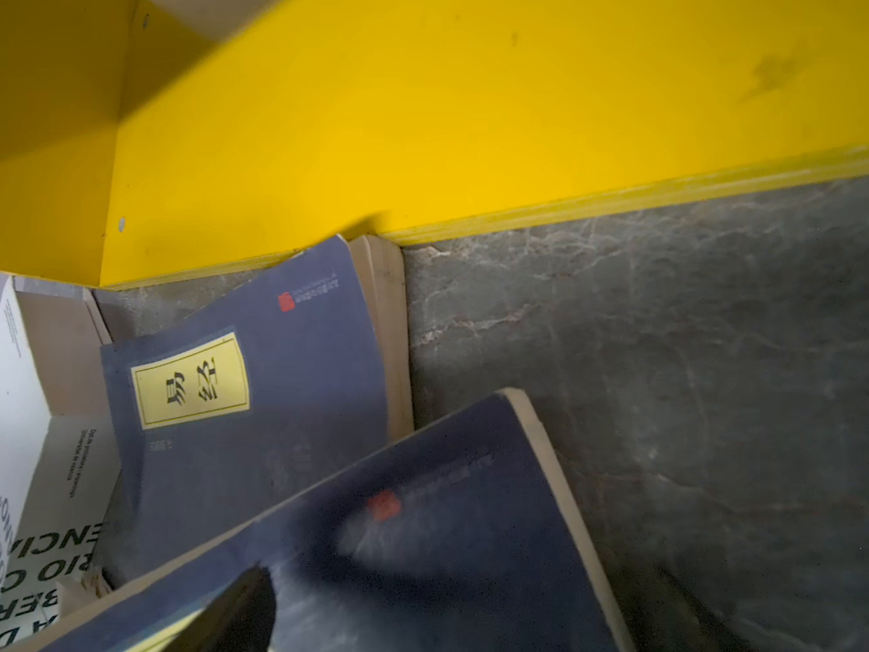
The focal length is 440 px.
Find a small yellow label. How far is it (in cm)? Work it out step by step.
Position in the image: (187, 387)
Edge pixels: (184, 352), (197, 418)
Span in the image = √((197 - 184)² + (418 - 352)²) = 67 px
Actual span ≈ 2.9 cm
Distance = focal length × actual span / span in the image = 440 × 2.9 / 67 = 19.0 cm
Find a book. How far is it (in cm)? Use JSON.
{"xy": [448, 632], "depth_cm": 9.1}
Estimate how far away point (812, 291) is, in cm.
8.5
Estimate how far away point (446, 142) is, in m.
0.127
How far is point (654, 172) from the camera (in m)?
0.093
